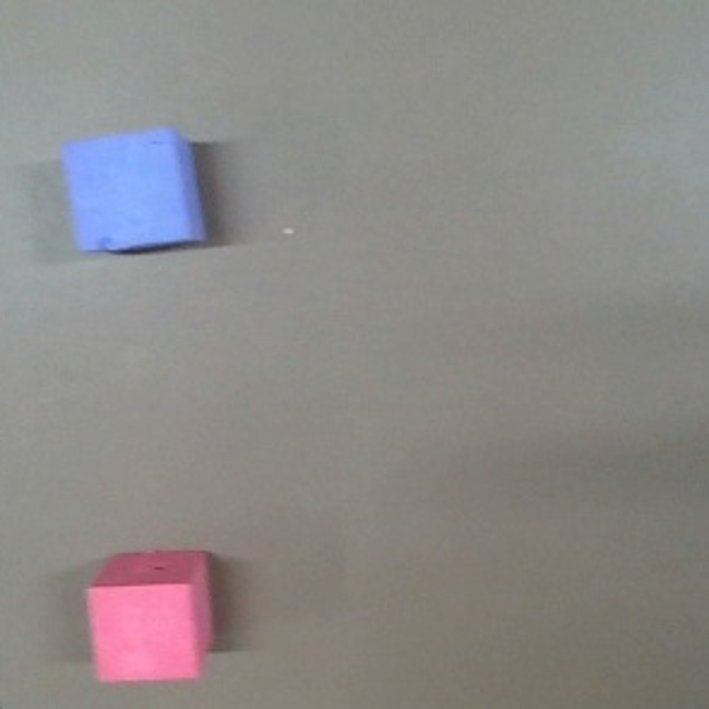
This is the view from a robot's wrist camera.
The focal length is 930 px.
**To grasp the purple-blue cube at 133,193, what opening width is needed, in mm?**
Maybe 67 mm.

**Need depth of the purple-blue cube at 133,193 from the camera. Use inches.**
About 19.5 in.

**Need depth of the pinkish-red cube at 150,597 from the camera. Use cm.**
53.5 cm.

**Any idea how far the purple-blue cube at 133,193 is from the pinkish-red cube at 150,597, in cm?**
About 22.6 cm apart.

